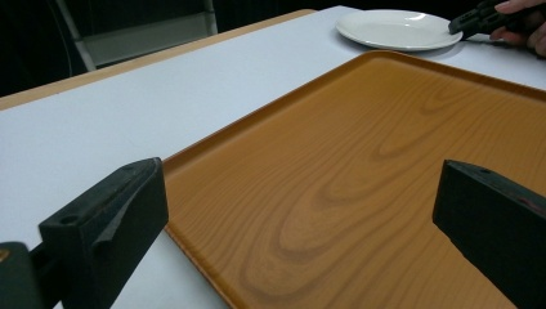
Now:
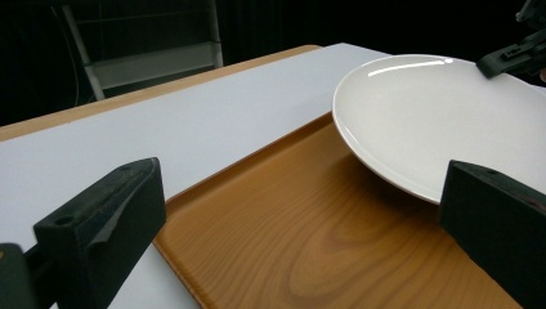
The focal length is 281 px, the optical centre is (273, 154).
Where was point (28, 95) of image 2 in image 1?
[20, 73]
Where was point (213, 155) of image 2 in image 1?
[204, 120]
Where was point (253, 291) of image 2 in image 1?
[243, 247]
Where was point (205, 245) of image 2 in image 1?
[196, 205]
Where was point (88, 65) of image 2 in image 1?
[78, 40]
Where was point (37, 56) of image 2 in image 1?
[25, 31]
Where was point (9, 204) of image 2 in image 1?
[2, 173]
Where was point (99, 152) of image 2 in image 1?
[90, 121]
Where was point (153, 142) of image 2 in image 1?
[144, 110]
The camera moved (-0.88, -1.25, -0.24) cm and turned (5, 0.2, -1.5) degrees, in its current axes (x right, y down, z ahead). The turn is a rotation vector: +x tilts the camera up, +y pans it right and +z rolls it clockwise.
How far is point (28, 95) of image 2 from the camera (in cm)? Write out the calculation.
In image 1: (20, 73)
Lens distortion: small
Corrected for the turn = (20, 73) rotated by (-5, -0.2, 1.5) degrees = (26, 92)
Parallax in y = 92 - 95 = -3 px, too small to triangulate
Depth ≈ 127.0 cm
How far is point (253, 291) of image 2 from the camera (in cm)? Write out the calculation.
In image 1: (243, 247)
Lens distortion: small
Corrected for the turn = (243, 247) rotated by (-5, -0.2, 1.5) degrees = (238, 274)
Parallax in y = 274 - 291 = -17 px
Pixels from centre = 274 - 154 = 120 px
Depth = (focal length · move down - pixels from centre · move ahead) / parallax = (281 · (-1.25) - 120 · (-0.24)) / (-17) = (-351.25 - (-28.8)) / (-17) = -322.45 / (-17) = 19.0 cm
